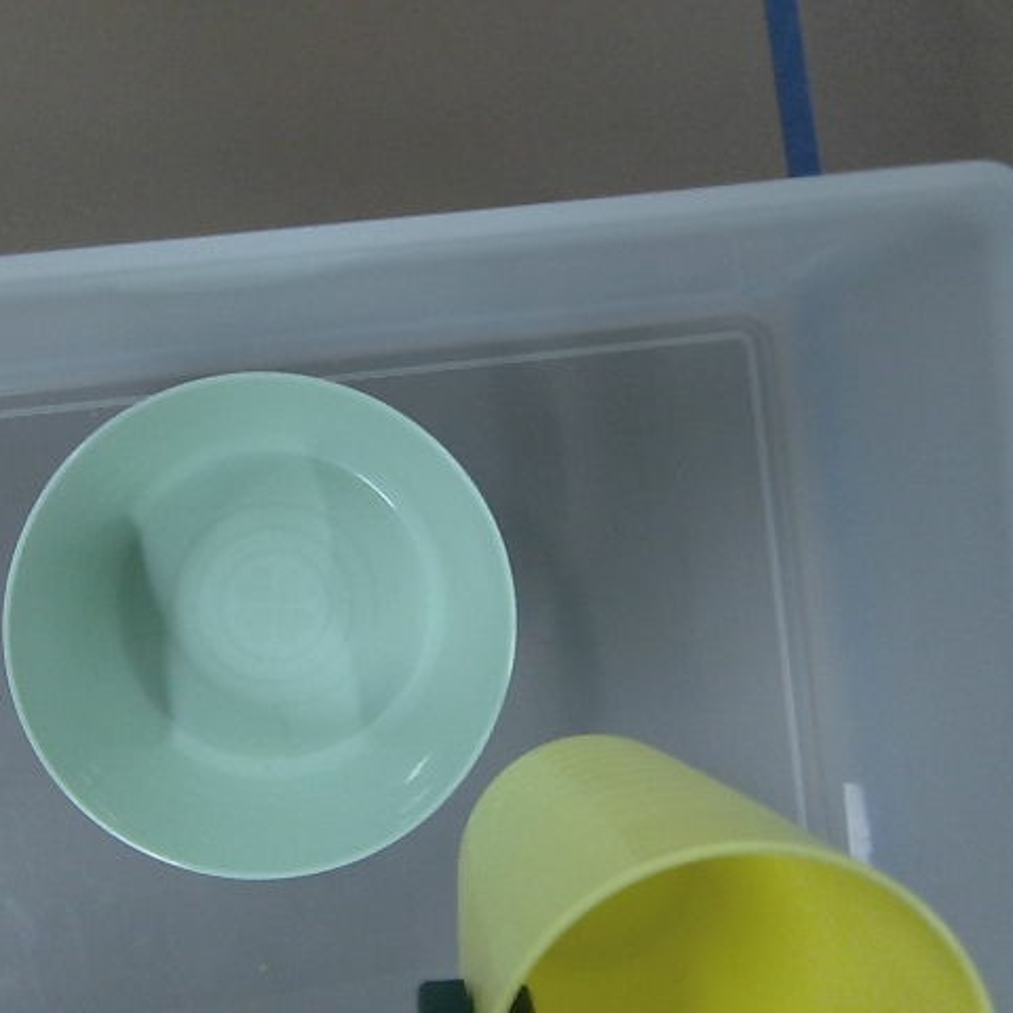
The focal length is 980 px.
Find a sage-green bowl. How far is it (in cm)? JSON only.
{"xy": [260, 600], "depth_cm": 27.0}
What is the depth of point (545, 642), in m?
0.28
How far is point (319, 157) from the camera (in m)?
0.27
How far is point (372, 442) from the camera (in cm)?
25.3
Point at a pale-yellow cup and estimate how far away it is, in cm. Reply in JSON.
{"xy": [587, 902], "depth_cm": 15.4}
